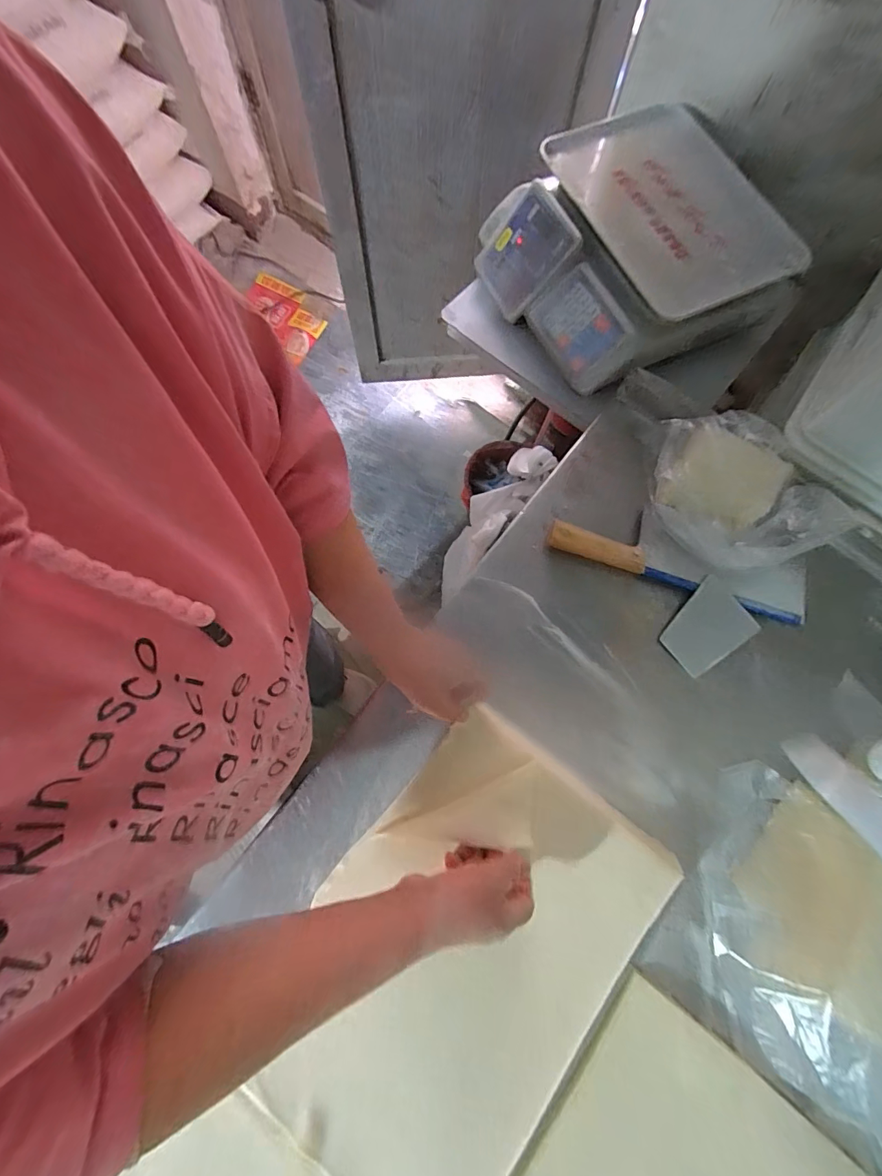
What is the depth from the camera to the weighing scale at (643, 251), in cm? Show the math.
Edges: (508, 323), (721, 146)
Physical span across the view ~ 39.4 cm
Span in pixels = sqrt((721 - 508)**2 + (323 - 146)**2) = 277 px
Focal length ~ 440 px
Depth = focal length * physical span / span in pixels = 440 * 39.4 / 277 = 62.6 cm
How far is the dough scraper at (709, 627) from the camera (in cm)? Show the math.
Edges: (669, 655), (737, 600)
Physical span across the view ~ 10.4 cm
Span in pixels = sqrt((737 - 669)**2 + (655 - 600)**2) = 87 px
Depth = focal length * physical span / span in pixels = 440 * 10.4 / 87 = 52.6 cm
